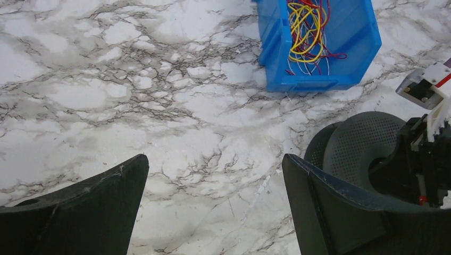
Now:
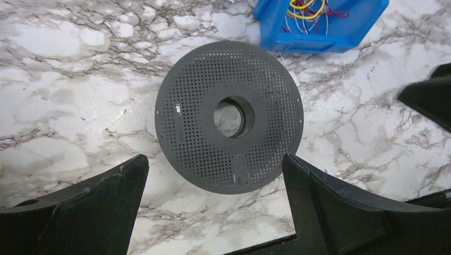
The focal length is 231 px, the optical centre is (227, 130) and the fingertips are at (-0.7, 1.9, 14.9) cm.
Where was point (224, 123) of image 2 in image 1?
[237, 162]
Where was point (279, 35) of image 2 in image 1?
[283, 78]
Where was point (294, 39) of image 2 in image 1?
[297, 80]
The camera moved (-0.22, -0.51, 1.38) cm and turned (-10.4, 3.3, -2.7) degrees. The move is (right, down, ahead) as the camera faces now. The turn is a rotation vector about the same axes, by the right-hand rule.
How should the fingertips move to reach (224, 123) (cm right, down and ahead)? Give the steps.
Same point in image 1: (237, 162)
Lens distortion: small
Corrected for the turn = (237, 162) rotated by (10.4, -3.3, 2.7) degrees = (223, 120)
Parallax in y = 120 − 123 = -3 px, too small to triangulate
Depth ≈ 36.3 cm
Right of the camera = (x − centre x) × depth ÷ focal length = (224 − 227) × 36.3 ÷ 231 = -0.5 cm
Down from the camera = (y − centre y) × depth ÷ focal length = (123 − 130) × 36.3 ÷ 231 = -1.1 cm
Offset = (right, down, depth) − fingertips = (-0.5, -1.1, 36.3) − (-0.7, 1.9, 14.9) = (0.2, -3.0, 21.4) cm
Would the fingertips close on that exact spot? no
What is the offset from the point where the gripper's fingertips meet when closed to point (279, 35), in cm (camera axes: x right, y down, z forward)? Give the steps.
Same point in image 1: (283, 78)
Lens distortion: small
Corrected for the turn = (283, 78) rotated by (10.4, -3.3, 2.7) degrees = (275, 35)
Parallax in x = 275 − 279 = -4 px, too small to triangulate
Depth ≈ 32.7 cm
Right of the camera = (x − centre x) × depth ÷ focal length = (279 − 227) × 32.7 ÷ 231 = 7.4 cm
Down from the camera = (y − centre y) × depth ÷ focal length = (35 − 130) × 32.7 ÷ 231 = -13.4 cm
Offset = (right, down, depth) − fingertips = (7.4, -13.4, 32.7) − (-0.7, 1.9, 14.9) = (8.1, -15.3, 17.8) cm
Would the fingertips close on that exact spot? no
